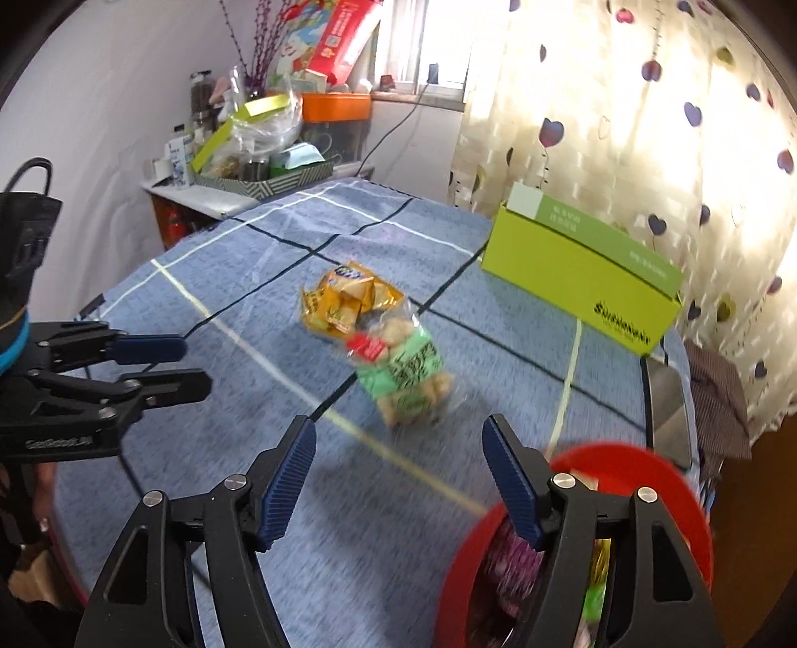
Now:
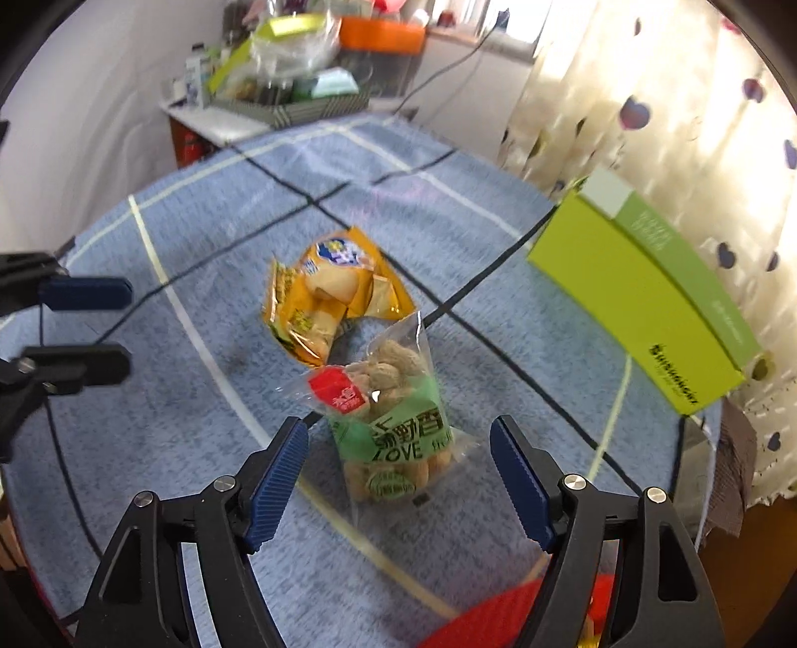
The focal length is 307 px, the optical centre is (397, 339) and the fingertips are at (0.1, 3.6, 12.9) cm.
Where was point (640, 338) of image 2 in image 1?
[583, 304]
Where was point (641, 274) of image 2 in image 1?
[567, 252]
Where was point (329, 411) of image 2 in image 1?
[363, 363]
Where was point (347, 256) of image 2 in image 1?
[354, 274]
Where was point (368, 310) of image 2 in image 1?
[374, 305]
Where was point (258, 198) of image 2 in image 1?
[269, 253]
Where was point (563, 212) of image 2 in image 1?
[497, 225]
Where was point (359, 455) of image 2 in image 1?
[386, 391]
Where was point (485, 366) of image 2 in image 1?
[462, 337]
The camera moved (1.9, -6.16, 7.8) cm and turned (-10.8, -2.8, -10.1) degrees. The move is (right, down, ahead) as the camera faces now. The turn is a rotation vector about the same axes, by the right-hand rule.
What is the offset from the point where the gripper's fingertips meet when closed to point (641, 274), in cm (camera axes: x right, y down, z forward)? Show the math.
In image 1: (567, 252)
Lens distortion: too large to triangulate
Depth ≈ 20.0 cm
Right of the camera ≈ 21.3 cm
Down from the camera ≈ -5.6 cm
From the fingertips = (right, down, depth) - fingertips = (21.3, -5.6, 20.0) - (0.1, 3.6, 12.9) = (21.2, -9.2, 7.1) cm
Between the fingers? no
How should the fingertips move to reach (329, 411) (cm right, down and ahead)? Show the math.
In image 1: (363, 363)
Lens distortion: small
Without the rotation = (363, 363) rotated by (10.8, 2.8, 10.1) degrees = (379, 300)
Parallax in y = 300 - 411 = -111 px
Pixels from centre = 300 - 339 = -39 px
Depth = (focal length × move down - pixels from centre × move ahead) / parallax = (307 × (-6.16) - (-39) × 7.8) / (-111) = (-1891.12 - (-304.2)) / (-111) = -1586.92 / (-111) = 14.3 cm
Right of the camera ≈ -3.3 cm
Down from the camera ≈ 3.5 cm
From the fingertips = (right, down, depth) - fingertips = (-3.3, 3.5, 14.3) - (0.1, 3.6, 12.9) = (-3.4, -0.1, 1.4) cm
Between the fingers? maybe
